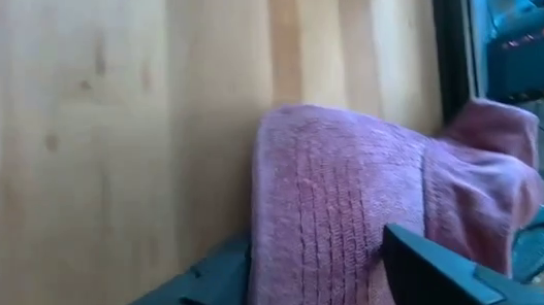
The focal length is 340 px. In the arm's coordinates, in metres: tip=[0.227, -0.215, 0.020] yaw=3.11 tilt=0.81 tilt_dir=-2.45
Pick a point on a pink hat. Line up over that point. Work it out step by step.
Pink hat: pixel (331, 302)
Going straight down, the gripper lands at: (326, 237)
Gap right in the image: about -0.005 m
Gap up in the image: about -0.019 m
Image right, in the arm's axes = (cos(yaw), sin(yaw)) = (cos(3.11), sin(3.11)) = (-1.000, 0.032)
Image up, in the arm's axes = (-sin(yaw), cos(yaw)) = (-0.032, -1.000)
Move = gap right * image right + gap up * image up = -0.005 * (-1.000, 0.032) + (-0.019) * (-0.032, -1.000) = (0.006, 0.019) m
Target = tip + move = (0.227, -0.215) + (0.006, 0.019) = (0.233, -0.196) m
Length of the move = sqrt(0.006^2 + 0.019^2) = 0.01992 m
Lined up to begin with (within 0.02 m)? 0.01992 < 0.02, so yes
